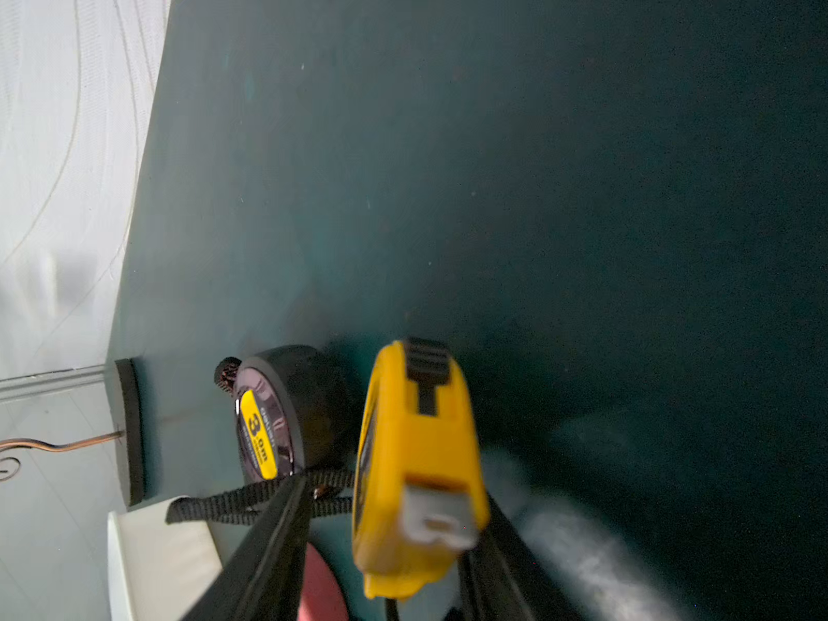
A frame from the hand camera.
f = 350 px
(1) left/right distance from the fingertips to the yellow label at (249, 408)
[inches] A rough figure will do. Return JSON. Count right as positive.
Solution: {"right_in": -2}
